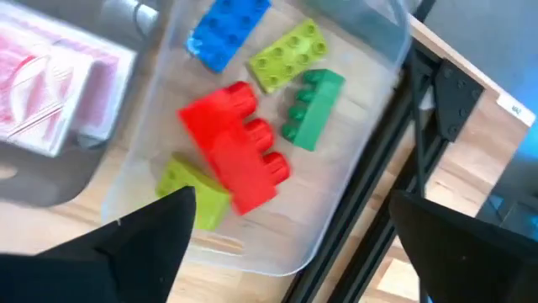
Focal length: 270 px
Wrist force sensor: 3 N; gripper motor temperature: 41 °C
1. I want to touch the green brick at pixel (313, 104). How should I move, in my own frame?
The move is 24 millimeters to the right, 16 millimeters up and 118 millimeters forward.
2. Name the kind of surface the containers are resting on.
They are resting on a light wooden surface.
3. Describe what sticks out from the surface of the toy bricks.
Rounded studs
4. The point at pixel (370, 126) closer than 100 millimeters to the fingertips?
no
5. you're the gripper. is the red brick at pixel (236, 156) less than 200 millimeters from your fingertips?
yes
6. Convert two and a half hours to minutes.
150 minutes
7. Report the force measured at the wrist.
3 N
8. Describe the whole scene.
A clear plastic bin holds several toy building bricks in red, blue, green and yellow-green. To its left is a grey tray with pink and white items in it, and to its right are black rails. Dark gripper fingers reach in from the bottom of the view.
